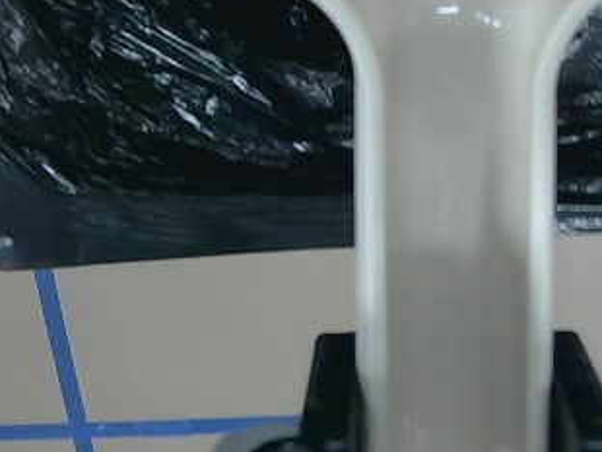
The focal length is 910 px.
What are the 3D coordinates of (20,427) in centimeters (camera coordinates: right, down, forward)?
(-14.5, 10.5, 49.8)

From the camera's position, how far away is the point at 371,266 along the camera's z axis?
14.3 centimetres

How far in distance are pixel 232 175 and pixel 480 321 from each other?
0.622 ft

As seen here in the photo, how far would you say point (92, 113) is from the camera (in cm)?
32.0

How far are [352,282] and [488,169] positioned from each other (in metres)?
0.300

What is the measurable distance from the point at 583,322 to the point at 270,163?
19.2 cm

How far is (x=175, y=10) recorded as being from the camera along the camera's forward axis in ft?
1.046

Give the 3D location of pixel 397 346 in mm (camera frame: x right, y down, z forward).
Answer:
(15, 19, 142)

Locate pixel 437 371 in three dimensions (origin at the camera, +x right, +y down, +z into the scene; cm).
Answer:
(2.1, 2.3, 14.2)

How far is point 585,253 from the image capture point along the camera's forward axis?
0.413 meters

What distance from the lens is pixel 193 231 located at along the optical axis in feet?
1.055

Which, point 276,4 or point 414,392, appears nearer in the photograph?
point 414,392

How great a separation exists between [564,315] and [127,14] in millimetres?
244

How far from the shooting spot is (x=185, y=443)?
48.6 centimetres

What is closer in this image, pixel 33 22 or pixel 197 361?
pixel 33 22

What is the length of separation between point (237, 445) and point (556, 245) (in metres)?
0.324

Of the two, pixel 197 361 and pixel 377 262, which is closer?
pixel 377 262

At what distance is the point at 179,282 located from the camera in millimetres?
451

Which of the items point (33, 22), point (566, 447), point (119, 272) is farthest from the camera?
point (119, 272)

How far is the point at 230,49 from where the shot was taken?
32.1 cm

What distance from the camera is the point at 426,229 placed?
5.53 inches

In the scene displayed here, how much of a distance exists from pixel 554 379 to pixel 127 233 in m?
0.210

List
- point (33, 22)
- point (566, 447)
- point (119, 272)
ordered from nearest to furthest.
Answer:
point (566, 447), point (33, 22), point (119, 272)
